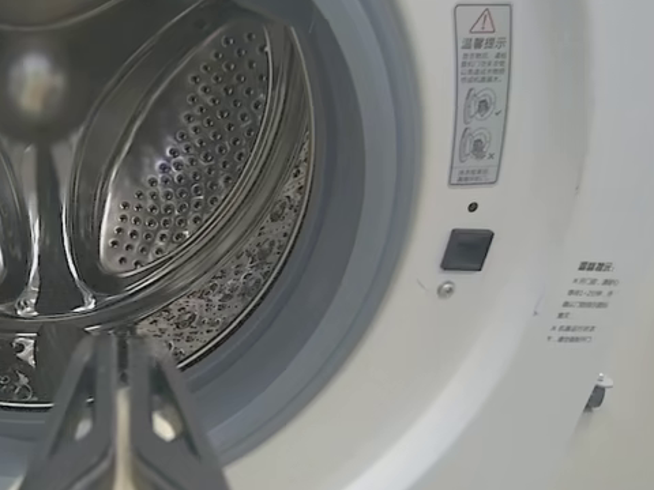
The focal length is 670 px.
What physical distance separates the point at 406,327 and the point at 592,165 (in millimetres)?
100

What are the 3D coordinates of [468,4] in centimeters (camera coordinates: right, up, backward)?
(5.0, 8.9, -27.2)

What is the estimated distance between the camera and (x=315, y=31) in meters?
0.27

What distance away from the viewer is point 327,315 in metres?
0.32

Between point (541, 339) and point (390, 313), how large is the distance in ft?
0.23

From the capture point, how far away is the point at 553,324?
0.34m

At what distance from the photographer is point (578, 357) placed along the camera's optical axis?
35.7cm

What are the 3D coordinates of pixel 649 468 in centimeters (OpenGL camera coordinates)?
(35.7, -25.7, -91.2)

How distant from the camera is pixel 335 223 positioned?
1.041ft

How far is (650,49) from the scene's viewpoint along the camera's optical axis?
29.6 cm

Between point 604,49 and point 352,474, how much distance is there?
0.22 metres

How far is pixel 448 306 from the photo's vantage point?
1.102 ft

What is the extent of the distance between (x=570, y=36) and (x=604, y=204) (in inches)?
2.95

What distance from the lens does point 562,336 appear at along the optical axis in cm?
34.8

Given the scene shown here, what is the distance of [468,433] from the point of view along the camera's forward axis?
0.36 m

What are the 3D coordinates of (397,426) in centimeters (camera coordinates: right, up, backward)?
(3.3, -9.0, -36.1)

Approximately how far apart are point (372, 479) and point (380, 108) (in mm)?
195
